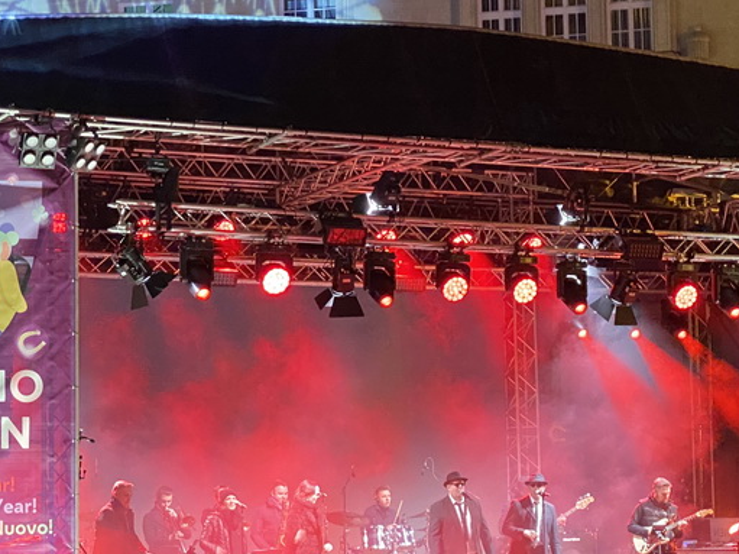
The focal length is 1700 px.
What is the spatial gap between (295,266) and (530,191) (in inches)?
185

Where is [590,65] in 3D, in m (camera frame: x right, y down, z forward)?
(2.40, -2.29, 18.47)

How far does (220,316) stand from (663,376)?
7.06 metres

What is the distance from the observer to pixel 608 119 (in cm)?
1807

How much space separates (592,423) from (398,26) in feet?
36.1

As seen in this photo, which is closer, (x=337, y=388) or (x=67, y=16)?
(x=67, y=16)

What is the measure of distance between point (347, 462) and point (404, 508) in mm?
1168

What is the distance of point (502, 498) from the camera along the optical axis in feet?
90.4

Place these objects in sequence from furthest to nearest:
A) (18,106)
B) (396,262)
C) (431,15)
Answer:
(431,15) → (396,262) → (18,106)

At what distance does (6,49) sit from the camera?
52.2ft

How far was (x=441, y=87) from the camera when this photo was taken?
17.5 metres

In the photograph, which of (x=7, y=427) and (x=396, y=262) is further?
(x=396, y=262)

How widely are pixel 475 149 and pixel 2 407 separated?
5.58m

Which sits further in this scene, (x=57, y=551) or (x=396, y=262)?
(x=396, y=262)

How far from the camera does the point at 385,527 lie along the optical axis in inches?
1019

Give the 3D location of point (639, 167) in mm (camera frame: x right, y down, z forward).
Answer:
(3033, -1232, 19024)

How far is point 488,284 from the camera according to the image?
27.0 metres

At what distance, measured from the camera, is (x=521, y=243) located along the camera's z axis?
21.7 meters

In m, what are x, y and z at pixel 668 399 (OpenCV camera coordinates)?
(4.68, 1.92, 26.39)

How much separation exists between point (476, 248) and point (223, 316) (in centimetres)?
640

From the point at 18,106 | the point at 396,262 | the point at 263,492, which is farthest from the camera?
the point at 263,492

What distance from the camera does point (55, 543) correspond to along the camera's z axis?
15.8 meters

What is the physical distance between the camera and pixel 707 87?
746 inches
